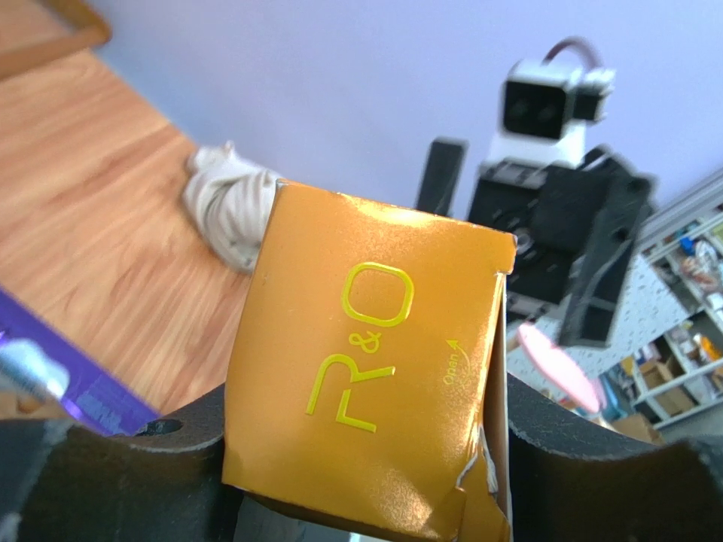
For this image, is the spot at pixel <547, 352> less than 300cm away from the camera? Yes.
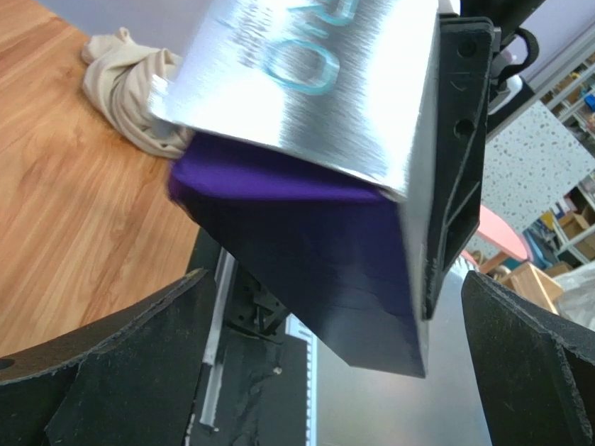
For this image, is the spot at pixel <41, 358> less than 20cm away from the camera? Yes.
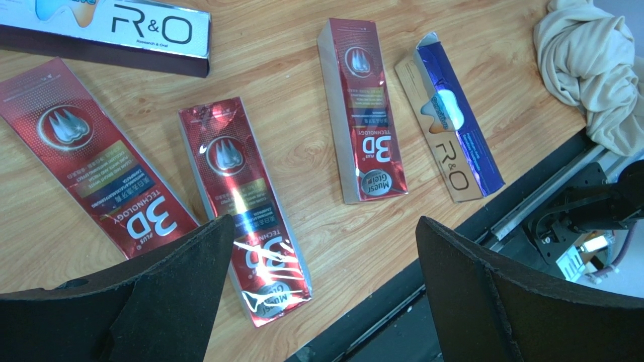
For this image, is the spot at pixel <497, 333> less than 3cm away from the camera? No.
